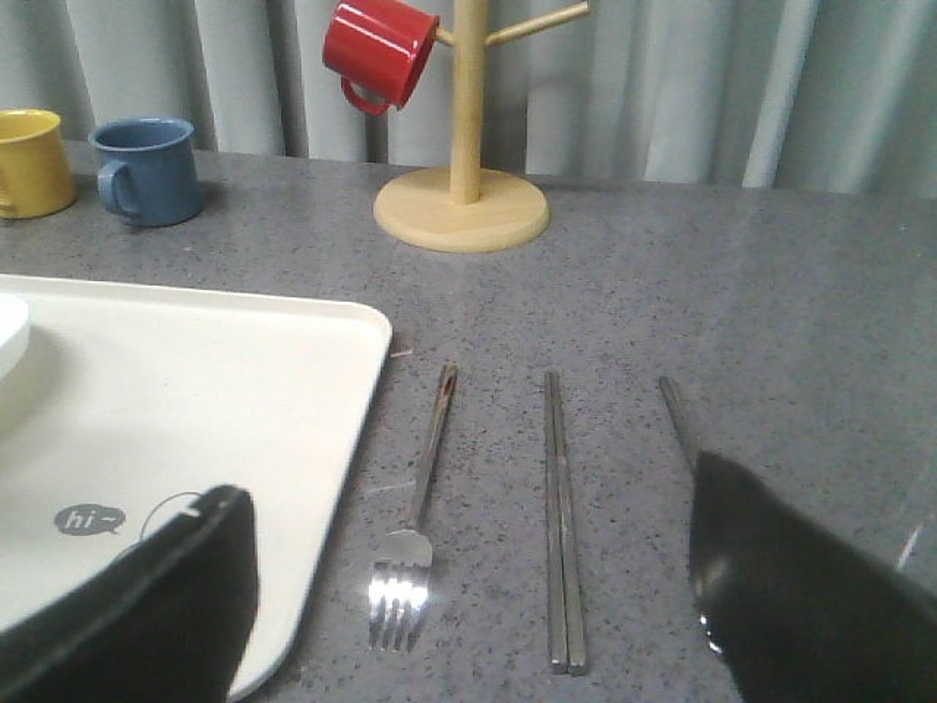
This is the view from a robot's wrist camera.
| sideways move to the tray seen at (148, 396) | left: 18.1 cm |
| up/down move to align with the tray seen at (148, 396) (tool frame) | down: 10.3 cm |
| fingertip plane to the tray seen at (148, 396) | 26.7 cm |
